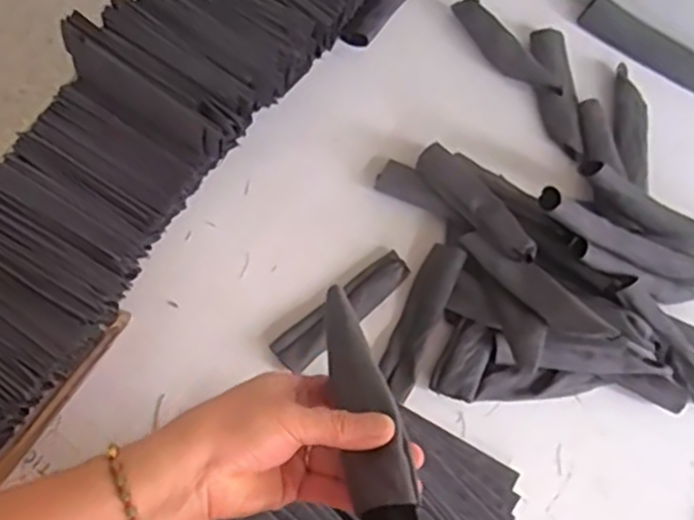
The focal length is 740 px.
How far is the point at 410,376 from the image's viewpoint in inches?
25.85

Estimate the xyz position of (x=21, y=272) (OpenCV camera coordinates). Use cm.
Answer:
(-27.3, 1.1, 59.6)

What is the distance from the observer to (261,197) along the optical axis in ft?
2.35

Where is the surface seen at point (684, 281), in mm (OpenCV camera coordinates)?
(298, 21, 689)

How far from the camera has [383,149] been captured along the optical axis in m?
0.75

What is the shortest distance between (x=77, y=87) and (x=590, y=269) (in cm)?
49.8

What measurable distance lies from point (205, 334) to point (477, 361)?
0.24m

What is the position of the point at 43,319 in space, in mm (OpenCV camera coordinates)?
(-253, 50, 592)

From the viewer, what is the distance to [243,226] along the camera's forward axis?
0.70 metres

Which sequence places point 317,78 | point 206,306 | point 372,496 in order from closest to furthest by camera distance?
point 372,496, point 206,306, point 317,78

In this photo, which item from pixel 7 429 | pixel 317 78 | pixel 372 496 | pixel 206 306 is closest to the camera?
pixel 372 496

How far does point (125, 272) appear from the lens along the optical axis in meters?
0.63

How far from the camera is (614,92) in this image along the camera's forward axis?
31.60 inches

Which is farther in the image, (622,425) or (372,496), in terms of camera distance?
(622,425)

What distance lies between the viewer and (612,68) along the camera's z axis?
815 millimetres

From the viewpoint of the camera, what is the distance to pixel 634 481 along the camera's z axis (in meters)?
0.67

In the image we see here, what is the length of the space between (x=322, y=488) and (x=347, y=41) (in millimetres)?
501

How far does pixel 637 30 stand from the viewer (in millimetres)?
836

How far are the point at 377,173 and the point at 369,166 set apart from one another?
0.037 ft

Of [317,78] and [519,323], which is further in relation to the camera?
[317,78]

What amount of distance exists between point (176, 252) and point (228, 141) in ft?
0.39

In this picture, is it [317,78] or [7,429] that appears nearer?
[7,429]

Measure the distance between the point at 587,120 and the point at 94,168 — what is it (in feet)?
1.60
